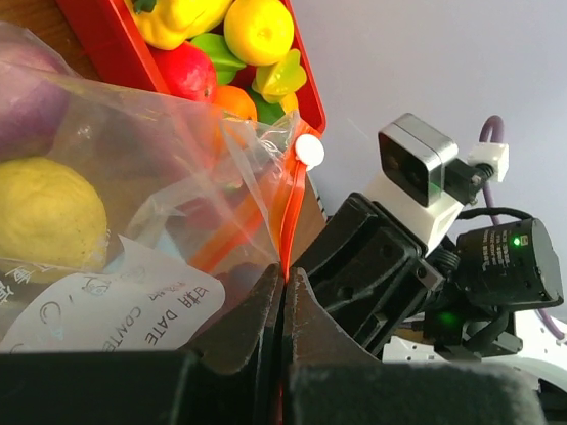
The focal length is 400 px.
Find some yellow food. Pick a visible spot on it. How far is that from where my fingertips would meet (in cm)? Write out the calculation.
Where the fingertips would meet: at (286, 270), depth ≈ 14.8 cm
Yellow food: at (259, 29), depth ≈ 42.2 cm
Forward = object depth − fingertip depth = 42.2 − 14.8 = 27.4 cm
Right of the fingertips ≈ -4.4 cm
Down from the fingertips ≈ -21.0 cm
Straight-line distance = √(forward² + right² + down²) = √(27.4² + (-4.4)² + (-21.0)²) = 34.8 cm
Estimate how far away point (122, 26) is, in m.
0.29
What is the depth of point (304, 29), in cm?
62.2
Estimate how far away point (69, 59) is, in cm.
33.5
